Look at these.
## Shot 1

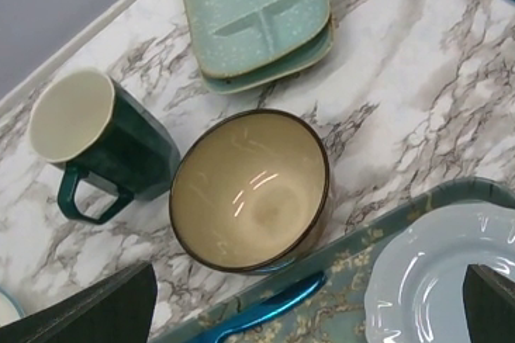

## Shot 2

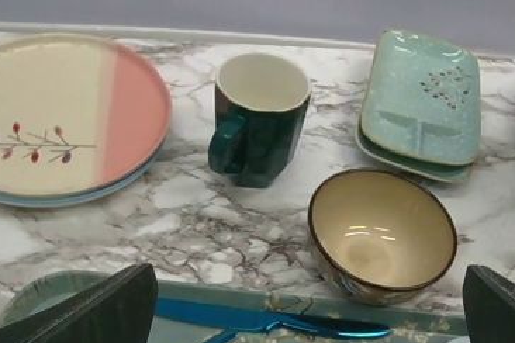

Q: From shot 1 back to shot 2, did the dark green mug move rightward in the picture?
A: yes
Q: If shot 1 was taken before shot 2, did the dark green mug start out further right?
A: no
